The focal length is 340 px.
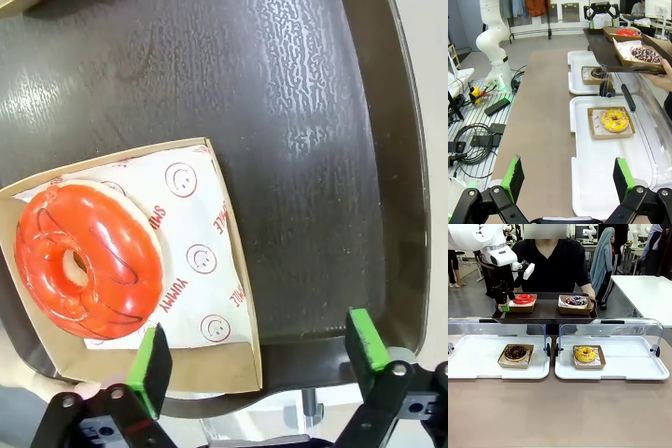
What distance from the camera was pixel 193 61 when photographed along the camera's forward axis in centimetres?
18.1

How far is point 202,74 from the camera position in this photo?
7.19 inches

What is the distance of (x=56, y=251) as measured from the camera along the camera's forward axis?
0.542ft

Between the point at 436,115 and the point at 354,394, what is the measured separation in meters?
0.395

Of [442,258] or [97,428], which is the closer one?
[97,428]

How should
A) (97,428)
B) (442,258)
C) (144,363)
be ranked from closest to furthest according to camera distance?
(97,428) → (144,363) → (442,258)

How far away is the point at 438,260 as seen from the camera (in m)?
0.373

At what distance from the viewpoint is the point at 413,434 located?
0.501 m

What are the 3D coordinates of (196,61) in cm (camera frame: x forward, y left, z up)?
(18.1, 1.6, 9.4)

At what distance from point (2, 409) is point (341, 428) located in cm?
324.8

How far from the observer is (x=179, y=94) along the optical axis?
187mm

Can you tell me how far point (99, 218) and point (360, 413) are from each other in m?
0.132

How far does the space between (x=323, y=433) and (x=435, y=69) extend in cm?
57.5

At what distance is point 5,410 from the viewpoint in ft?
7.604

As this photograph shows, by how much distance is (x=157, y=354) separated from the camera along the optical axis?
0.399ft

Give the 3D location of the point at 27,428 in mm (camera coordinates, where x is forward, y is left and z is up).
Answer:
(2305, 1791, -1849)

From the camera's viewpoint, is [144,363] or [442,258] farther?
[442,258]

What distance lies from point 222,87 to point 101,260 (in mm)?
116

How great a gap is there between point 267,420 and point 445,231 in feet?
1.328

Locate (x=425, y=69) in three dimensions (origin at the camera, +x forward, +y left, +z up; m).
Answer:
(0.312, -0.230, 0.178)

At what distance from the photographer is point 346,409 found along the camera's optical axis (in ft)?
1.520

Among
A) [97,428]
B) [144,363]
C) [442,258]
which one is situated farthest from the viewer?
[442,258]
